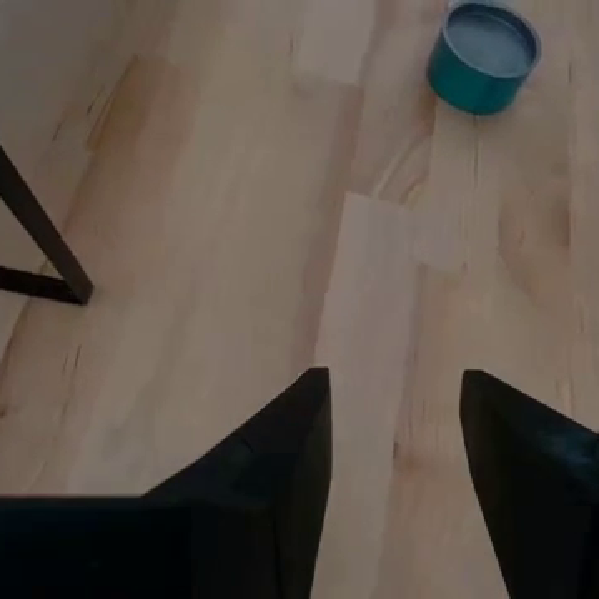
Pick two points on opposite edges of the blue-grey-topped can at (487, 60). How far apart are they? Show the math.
Real span: about 5.7 cm
Endpoints: (440, 36), (524, 79)
Span in pixels = sqrt((524 - 440)^2 + (79 - 36)^2) = 94 px
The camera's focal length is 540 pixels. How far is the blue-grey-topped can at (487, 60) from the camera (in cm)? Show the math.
Distance from the camera = focal length * real span / span in pixels = 540 * 5.7 / 94 = 32.7 cm
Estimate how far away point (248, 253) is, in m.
0.283
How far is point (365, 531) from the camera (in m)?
0.244
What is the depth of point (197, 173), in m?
0.294
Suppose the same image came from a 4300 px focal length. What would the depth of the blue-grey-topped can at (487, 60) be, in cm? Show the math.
Distance from the camera = focal length * real span / span in pixels = 4300 * 5.7 / 94 = 260.7 cm
